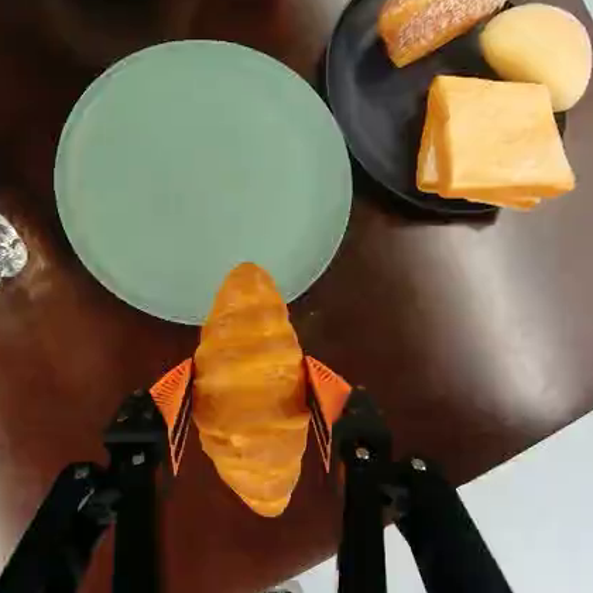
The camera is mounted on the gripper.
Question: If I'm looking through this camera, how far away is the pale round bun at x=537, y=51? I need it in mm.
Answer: About 295 mm

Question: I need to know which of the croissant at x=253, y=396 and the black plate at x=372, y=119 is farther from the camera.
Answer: The black plate

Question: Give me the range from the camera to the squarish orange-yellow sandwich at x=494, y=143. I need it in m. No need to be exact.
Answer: About 0.29 m

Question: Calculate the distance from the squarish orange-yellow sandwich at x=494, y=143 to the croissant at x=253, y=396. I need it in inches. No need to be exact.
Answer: About 12 in

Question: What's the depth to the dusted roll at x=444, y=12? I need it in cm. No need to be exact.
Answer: About 28 cm

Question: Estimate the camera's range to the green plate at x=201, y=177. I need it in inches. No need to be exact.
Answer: About 12 in

